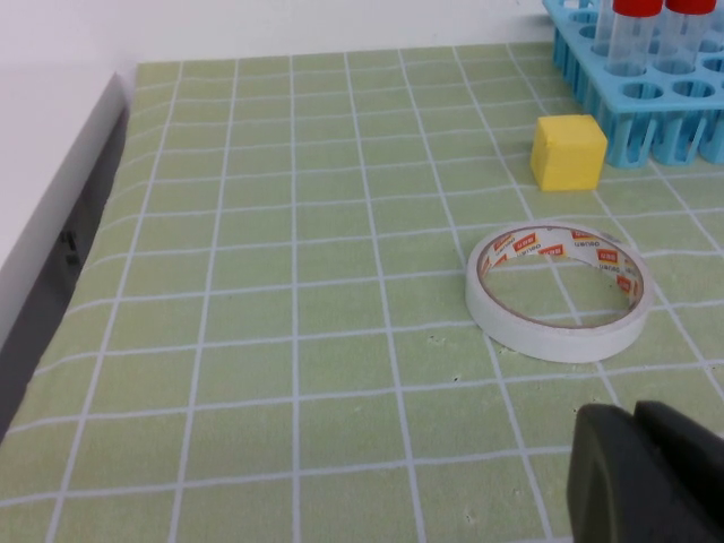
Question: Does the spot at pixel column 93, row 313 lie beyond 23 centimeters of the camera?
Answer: yes

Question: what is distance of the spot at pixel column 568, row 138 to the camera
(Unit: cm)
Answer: 44.5 centimeters

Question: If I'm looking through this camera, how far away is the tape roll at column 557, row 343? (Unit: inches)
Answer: 13.3 inches

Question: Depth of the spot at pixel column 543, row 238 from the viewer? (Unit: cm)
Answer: 40.5 centimeters

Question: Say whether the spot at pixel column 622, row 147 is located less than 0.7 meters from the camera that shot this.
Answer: yes

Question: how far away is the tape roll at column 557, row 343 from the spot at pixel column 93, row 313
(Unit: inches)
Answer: 9.8 inches

